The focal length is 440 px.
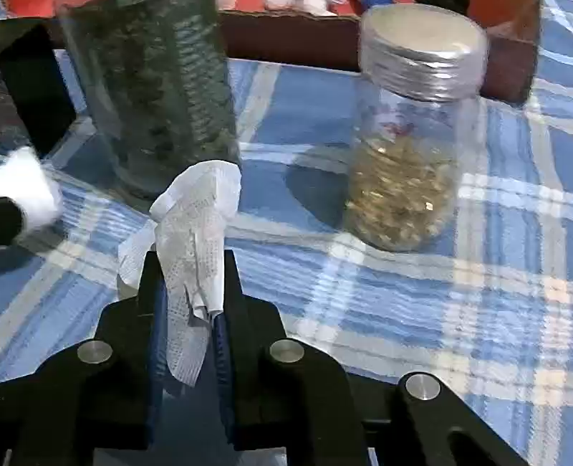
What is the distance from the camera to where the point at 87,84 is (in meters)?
0.135

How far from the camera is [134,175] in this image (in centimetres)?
16.3

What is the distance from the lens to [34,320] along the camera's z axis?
5.55 inches

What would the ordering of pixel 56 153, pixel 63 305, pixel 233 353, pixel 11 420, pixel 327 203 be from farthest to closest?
pixel 56 153 → pixel 327 203 → pixel 63 305 → pixel 233 353 → pixel 11 420

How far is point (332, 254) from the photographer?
0.162 m

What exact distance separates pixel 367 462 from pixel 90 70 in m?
0.136

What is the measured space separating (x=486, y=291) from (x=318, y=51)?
0.486ft

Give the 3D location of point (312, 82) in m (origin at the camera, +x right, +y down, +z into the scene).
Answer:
(0.015, -0.077, 0.221)

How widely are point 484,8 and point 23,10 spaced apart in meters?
0.343

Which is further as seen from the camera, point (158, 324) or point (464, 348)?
point (464, 348)

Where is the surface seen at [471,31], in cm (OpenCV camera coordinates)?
(5.9, -5.6, 11.6)

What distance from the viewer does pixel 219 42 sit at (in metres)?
0.141

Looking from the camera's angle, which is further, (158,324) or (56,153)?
(56,153)

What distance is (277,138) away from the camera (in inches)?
8.06

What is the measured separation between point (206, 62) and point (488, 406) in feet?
0.477

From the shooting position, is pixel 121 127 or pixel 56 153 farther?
pixel 56 153

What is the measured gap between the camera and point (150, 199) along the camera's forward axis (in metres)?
0.173

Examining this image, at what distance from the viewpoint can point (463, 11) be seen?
0.810ft

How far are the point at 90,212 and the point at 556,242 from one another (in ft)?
0.638

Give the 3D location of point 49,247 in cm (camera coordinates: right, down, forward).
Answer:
(-9.6, 0.9, 16.3)

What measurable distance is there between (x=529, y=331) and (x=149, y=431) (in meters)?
0.126

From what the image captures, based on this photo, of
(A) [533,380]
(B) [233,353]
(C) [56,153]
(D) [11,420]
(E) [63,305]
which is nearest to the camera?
(D) [11,420]

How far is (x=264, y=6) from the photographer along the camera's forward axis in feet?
0.951
